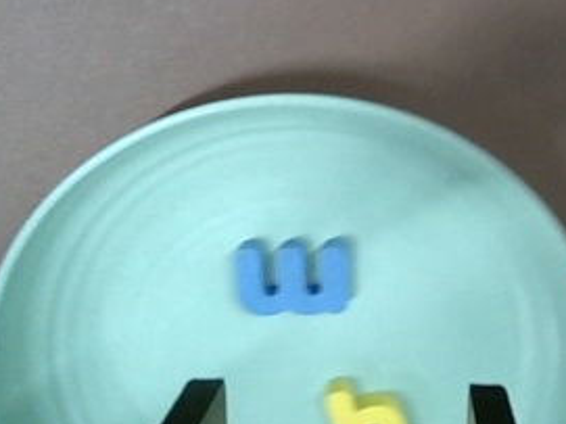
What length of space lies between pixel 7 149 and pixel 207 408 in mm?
152

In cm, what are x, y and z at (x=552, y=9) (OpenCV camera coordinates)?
(8.5, -6.4, 24.3)

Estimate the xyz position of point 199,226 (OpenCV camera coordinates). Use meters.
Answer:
(-0.027, 0.004, 0.274)

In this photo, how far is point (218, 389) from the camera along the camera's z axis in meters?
0.170

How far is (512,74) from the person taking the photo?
0.823 ft

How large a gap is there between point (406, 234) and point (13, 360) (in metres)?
0.134

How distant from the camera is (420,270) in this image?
272 mm

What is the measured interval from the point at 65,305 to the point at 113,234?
0.099 ft

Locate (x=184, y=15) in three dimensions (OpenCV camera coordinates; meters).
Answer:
(-0.030, -0.061, 0.255)

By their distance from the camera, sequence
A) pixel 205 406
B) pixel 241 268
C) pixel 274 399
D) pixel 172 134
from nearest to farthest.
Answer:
pixel 205 406 < pixel 172 134 < pixel 241 268 < pixel 274 399

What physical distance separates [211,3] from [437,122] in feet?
0.265

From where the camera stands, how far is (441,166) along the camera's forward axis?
0.248m

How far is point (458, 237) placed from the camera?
0.264 m

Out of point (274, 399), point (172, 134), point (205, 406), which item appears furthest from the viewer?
point (274, 399)

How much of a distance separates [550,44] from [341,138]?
73 mm

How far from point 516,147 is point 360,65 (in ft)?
0.191

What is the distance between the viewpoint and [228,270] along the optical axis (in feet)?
0.915

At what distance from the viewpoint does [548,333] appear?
26.9 cm

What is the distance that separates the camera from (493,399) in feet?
0.488

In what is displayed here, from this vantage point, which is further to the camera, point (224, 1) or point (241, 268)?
point (241, 268)

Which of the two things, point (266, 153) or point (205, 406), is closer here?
point (205, 406)

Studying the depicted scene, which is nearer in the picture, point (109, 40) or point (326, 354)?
point (109, 40)

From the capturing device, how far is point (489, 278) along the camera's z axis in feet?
0.882
